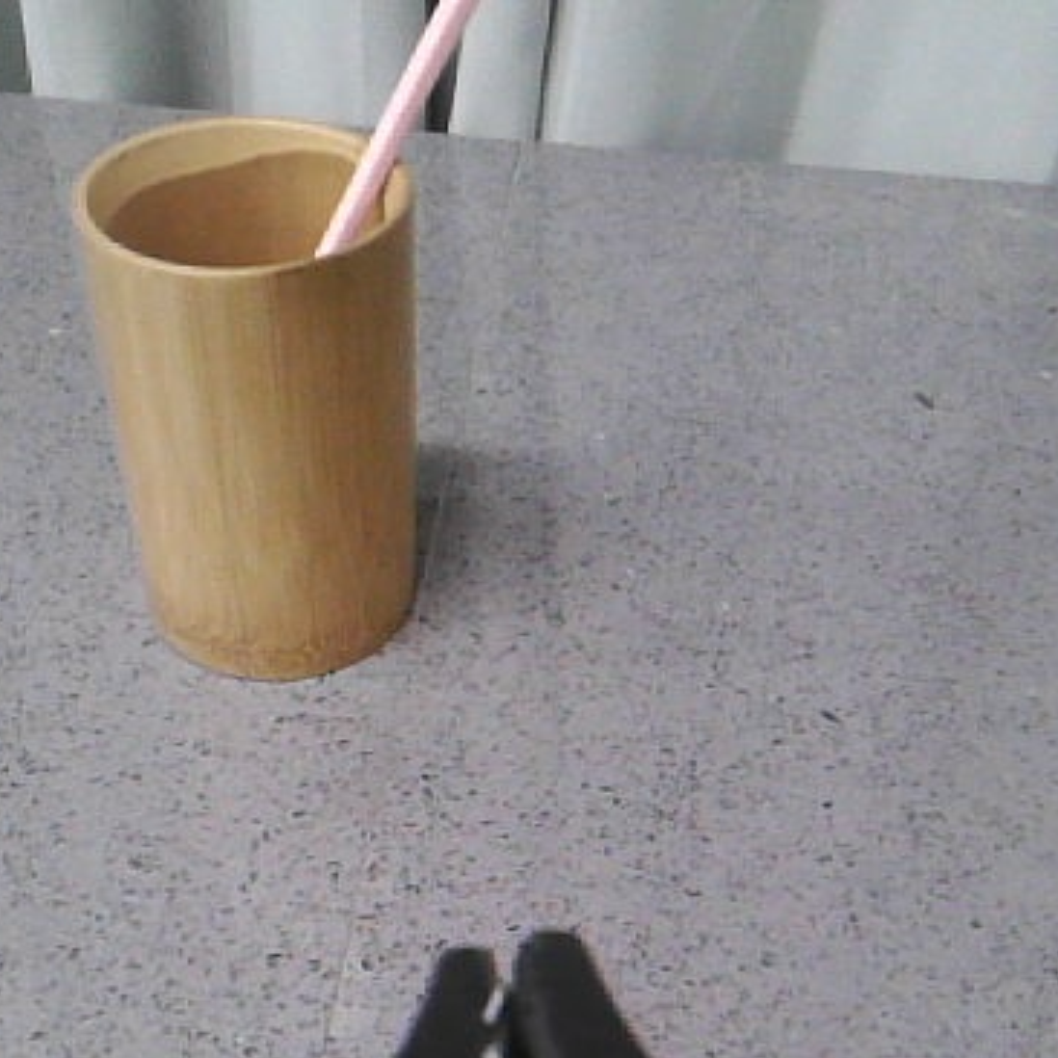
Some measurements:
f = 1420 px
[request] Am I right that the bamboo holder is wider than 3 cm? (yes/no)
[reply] Yes
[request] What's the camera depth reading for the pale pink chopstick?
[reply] Approximately 34.5 cm
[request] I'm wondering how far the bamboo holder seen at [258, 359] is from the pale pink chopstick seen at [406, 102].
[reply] Approximately 7.6 cm
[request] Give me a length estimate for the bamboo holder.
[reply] Approximately 14.6 cm
